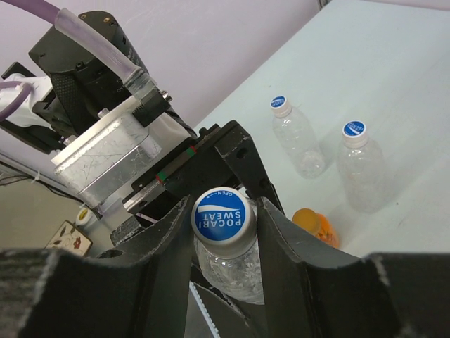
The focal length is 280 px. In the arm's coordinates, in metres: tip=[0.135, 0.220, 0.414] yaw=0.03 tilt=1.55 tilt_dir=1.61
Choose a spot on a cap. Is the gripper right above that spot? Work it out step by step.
Cap: at (223, 217)
Going straight down, the gripper lands at: (349, 317)
Gap right in the image: about 0.007 m, ignoring height (the point only appears left of the landing spot because of the viewpoint)
Gap up in the image: about -0.018 m, ignoring height (the point only appears above the landing spot because of the viewpoint)
Image right, in the arm's axes = (cos(yaw), sin(yaw)) = (cos(0.03), sin(0.03)) = (1.000, 0.030)
Image up, in the arm's axes = (-sin(yaw), cos(yaw)) = (-0.030, 1.000)
Move = gap right * image right + gap up * image up = 0.007 * (1.000, 0.030) + (-0.018) * (-0.030, 1.000) = (0.008, -0.018) m
Goal = tip + move = (0.135, 0.220) + (0.008, -0.018) = (0.143, 0.202) m
Distance to move = sqrt(0.008^2 + (-0.018)^2) = 0.01970 m
Lined up (within 0.02 m)? 0.01970 < 0.02, so yes
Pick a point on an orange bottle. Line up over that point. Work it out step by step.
Orange bottle: at (313, 222)
Going straight down, the gripper lands at: (349, 317)
Gap right in the image: about -0.005 m
Gap up in the image: about 0.114 m
Image right, in the arm's axes = (cos(yaw), sin(yaw)) = (cos(0.03), sin(0.03)) = (1.000, 0.030)
Image up, in the arm's axes = (-sin(yaw), cos(yaw)) = (-0.030, 1.000)
Move = gap right * image right + gap up * image up = -0.005 * (1.000, 0.030) + 0.114 * (-0.030, 1.000) = (-0.008, 0.114) m
Goal = tip + move = (0.135, 0.220) + (-0.008, 0.114) = (0.127, 0.334) m
Distance to move = sqrt((-0.008)^2 + 0.114^2) = 0.114 m
Lined up already (within 0.02 m)? 0.114 >= 0.02, so no
